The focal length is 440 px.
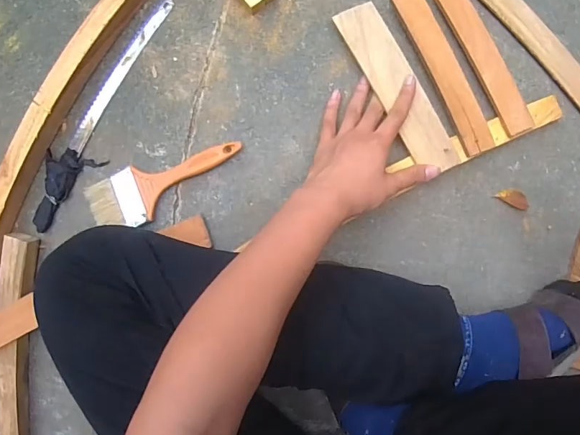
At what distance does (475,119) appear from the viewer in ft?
1.541

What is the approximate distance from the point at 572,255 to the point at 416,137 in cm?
26.5

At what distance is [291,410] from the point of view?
1.745ft

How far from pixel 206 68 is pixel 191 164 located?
0.115m

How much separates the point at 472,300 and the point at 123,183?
1.442 feet

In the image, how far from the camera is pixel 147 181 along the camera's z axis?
48.3cm

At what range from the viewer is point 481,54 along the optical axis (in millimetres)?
472

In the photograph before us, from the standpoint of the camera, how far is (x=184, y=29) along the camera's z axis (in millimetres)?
496

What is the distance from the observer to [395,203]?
504 mm

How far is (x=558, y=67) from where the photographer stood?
488 millimetres

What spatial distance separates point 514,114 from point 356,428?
40.1 centimetres

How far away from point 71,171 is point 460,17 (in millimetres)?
492

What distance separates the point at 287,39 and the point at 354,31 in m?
0.079

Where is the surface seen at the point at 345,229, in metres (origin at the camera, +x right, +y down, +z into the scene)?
(0.063, 0.014, 0.501)

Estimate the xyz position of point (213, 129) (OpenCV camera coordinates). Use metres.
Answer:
(-0.090, -0.100, 0.497)

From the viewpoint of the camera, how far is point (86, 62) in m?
0.466

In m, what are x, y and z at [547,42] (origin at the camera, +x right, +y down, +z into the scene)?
(0.319, -0.251, 0.488)

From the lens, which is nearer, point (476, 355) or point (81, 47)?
point (476, 355)

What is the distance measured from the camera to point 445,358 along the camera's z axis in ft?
1.272
